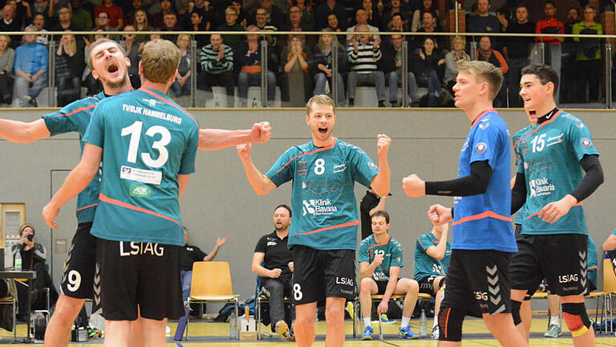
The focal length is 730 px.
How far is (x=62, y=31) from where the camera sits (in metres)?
12.6

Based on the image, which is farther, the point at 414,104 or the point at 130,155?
the point at 414,104

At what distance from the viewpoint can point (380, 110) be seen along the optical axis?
1280 centimetres

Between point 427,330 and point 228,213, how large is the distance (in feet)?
14.4

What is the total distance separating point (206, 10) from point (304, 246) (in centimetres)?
950

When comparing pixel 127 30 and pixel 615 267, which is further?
pixel 127 30

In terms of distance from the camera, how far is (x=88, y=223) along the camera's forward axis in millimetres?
4270

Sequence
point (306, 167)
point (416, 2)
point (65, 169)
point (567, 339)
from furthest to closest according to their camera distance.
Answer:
point (416, 2), point (65, 169), point (567, 339), point (306, 167)

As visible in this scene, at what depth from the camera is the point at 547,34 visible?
42.1 feet

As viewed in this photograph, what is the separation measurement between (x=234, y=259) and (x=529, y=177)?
793 cm

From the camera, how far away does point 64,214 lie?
1233cm

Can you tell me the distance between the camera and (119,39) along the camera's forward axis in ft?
39.2

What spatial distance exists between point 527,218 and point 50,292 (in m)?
7.91

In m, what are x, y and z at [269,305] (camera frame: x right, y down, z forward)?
(-0.50, 1.73, 9.56)

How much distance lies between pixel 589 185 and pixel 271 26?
965cm

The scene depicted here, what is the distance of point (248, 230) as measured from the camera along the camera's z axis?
1274 cm

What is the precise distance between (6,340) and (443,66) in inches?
314

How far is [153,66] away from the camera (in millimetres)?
3762

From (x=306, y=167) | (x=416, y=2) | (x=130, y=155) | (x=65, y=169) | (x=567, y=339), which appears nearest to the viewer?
(x=130, y=155)

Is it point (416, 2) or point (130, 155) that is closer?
point (130, 155)

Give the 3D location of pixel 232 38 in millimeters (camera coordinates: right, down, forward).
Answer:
(-1280, -2283, 12320)

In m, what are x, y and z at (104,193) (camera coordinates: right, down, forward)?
(-1.01, 0.10, 3.62)

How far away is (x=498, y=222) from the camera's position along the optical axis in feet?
14.1
